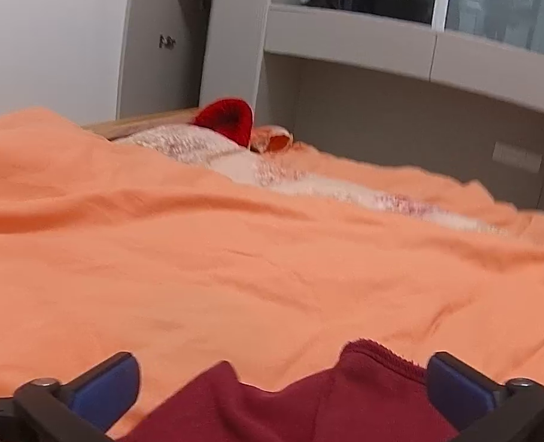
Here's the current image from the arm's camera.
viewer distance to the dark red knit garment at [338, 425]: 22 cm
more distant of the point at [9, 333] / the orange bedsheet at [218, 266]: the orange bedsheet at [218, 266]
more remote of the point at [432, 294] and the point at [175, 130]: the point at [175, 130]
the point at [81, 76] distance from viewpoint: 177 cm
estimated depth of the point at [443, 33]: 161 cm
